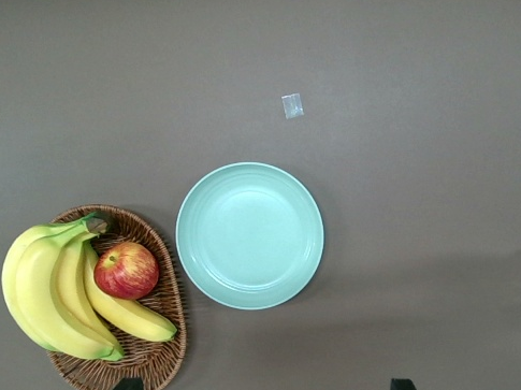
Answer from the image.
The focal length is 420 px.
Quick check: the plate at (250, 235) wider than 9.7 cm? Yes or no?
Yes
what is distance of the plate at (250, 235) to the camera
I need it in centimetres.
Around 56.9 cm
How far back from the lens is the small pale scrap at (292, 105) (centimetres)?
Around 55.4 cm
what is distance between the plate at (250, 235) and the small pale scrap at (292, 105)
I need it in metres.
Around 0.183 m
